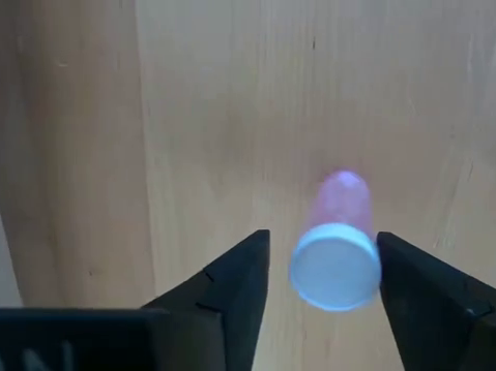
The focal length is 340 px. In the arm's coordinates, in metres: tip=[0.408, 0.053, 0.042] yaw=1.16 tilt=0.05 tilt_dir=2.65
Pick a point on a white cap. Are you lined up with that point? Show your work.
White cap: pixel (336, 261)
Spot straight below the gripper: (325, 247)
Gap right in the picture ~ 0.002 m
Gap up in the picture ~ 0.006 m (as if seen from straight overhead; perspective puts the point's pixel below the landing spot)
Picture right, in the arm's axes = (cos(yaw), sin(yaw)) = (cos(1.16), sin(1.16)) = (0.399, 0.917)
Picture up, in the arm's axes = (-sin(yaw), cos(yaw)) = (-0.917, 0.399)
Move = gap right * picture right + gap up * picture up = 0.002 * (0.399, 0.917) + 0.006 * (-0.917, 0.399) = (-0.005, 0.004) m
Goal = tip + move = (0.408, 0.053) + (-0.005, 0.004) = (0.403, 0.057) m
Distance to move = sqrt((-0.005)**2 + 0.004**2) = 0.006 m
Lined up (within 0.02 m)? 0.006 < 0.02, so yes
